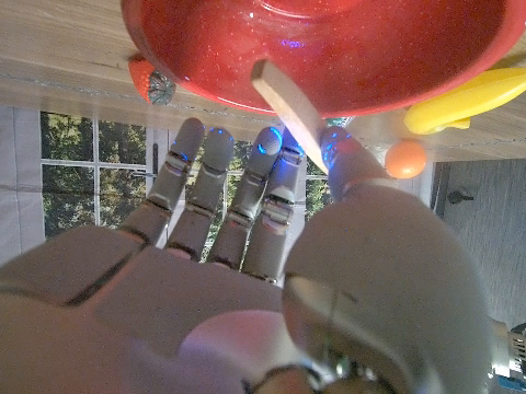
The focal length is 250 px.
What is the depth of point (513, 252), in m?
1.47
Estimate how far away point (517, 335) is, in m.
0.32
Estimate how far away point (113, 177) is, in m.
0.63
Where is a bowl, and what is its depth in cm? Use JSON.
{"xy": [342, 49], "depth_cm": 17.3}
